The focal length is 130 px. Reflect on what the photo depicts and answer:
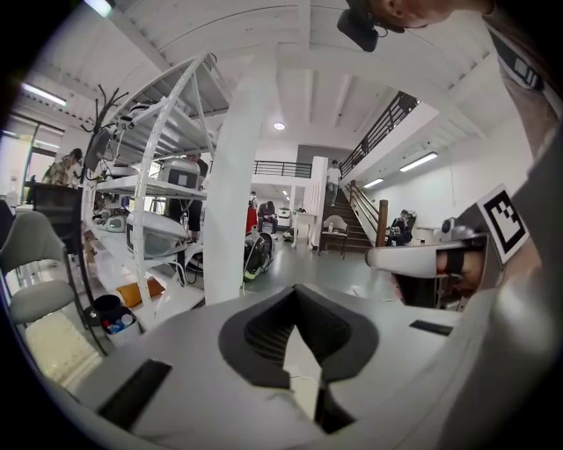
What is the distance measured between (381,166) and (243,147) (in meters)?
3.80

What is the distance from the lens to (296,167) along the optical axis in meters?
5.88

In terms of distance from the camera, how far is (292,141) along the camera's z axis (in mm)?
5831

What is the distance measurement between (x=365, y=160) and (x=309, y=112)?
3.44 m

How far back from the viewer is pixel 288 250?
7.460 feet

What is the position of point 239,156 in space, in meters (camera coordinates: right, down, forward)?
(-0.319, -0.432, 0.796)

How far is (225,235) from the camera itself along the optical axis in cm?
78.1

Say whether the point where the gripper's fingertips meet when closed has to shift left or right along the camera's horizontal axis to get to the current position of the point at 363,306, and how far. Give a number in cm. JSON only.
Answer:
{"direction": "right", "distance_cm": 3.6}

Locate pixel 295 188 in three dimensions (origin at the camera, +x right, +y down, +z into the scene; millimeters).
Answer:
(316, -1490, 5904)

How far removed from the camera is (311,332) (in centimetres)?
7.6

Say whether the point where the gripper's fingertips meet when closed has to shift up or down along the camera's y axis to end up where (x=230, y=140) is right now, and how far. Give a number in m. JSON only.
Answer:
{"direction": "up", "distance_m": 0.594}

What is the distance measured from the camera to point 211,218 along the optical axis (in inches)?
30.44

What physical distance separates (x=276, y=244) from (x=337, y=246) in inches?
50.64

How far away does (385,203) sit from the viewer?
8.048 ft

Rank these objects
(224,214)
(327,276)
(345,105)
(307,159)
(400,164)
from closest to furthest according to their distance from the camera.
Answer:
(224,214) → (327,276) → (400,164) → (345,105) → (307,159)

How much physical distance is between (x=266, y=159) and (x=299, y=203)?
2.64 meters

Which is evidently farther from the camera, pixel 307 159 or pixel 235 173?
pixel 307 159

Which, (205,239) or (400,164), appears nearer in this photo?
(205,239)

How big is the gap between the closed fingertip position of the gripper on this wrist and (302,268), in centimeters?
151.0

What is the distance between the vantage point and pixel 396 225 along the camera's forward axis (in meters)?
2.66

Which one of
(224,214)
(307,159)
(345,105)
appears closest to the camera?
(224,214)

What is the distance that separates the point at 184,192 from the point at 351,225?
358.4 centimetres

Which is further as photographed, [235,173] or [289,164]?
[289,164]

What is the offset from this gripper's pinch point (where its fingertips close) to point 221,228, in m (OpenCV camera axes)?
(-0.424, -0.006, 0.664)

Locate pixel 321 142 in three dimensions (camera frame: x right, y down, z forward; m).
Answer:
(1.567, -3.709, 5.640)

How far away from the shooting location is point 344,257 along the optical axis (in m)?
2.07

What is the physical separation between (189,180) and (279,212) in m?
4.41
